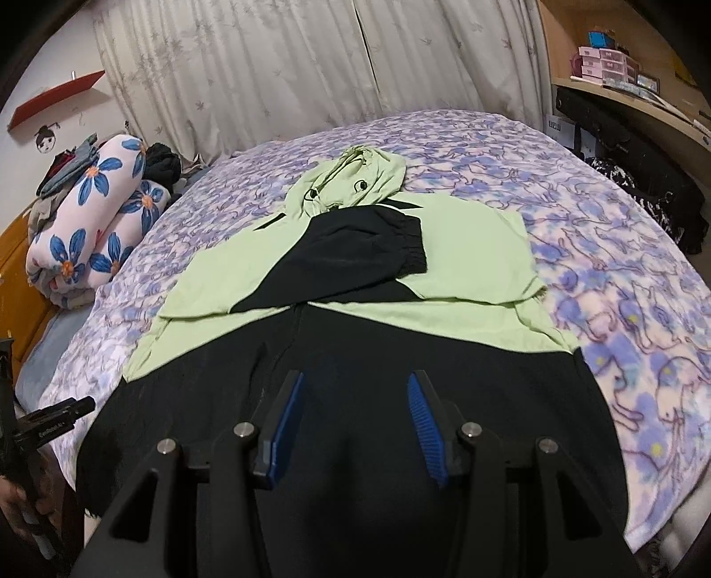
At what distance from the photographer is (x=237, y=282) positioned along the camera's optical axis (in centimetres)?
38.3

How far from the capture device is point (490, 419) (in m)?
0.163

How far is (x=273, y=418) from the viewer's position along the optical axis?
83 millimetres

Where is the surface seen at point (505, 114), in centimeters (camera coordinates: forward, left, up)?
(89.7, -70.0, 89.9)

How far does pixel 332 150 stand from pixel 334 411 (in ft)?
2.643

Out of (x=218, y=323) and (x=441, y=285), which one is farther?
(x=218, y=323)

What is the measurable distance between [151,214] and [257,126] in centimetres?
77.4

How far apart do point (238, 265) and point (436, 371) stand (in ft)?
1.165

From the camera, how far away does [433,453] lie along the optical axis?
0.075 m

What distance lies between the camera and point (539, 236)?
327mm

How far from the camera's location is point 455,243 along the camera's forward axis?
343 millimetres

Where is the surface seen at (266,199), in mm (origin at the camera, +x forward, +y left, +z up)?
(617, 225, 265)

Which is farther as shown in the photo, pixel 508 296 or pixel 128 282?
pixel 128 282

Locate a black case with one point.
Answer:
(622, 147)

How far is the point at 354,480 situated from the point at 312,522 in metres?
0.043

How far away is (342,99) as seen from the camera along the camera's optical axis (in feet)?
3.549

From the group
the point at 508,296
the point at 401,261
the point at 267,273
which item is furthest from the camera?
the point at 267,273

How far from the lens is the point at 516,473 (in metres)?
0.060
